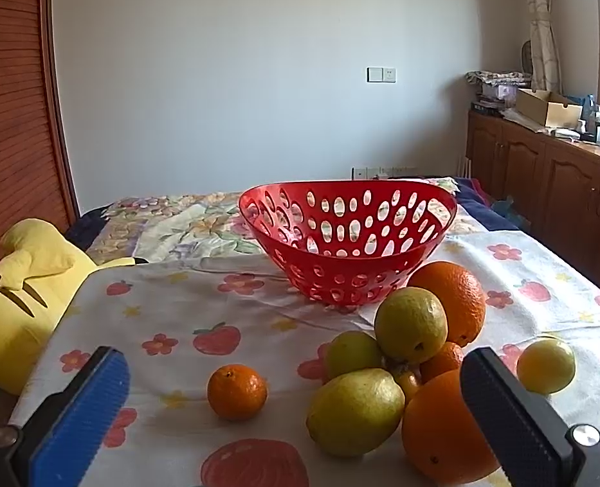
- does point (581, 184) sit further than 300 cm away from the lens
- no
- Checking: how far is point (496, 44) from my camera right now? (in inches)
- about 79.5 in
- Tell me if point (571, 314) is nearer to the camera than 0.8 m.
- yes
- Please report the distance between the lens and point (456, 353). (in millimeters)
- about 290 mm
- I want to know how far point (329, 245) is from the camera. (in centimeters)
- about 53.8 cm
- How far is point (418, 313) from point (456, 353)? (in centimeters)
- about 5.4 cm
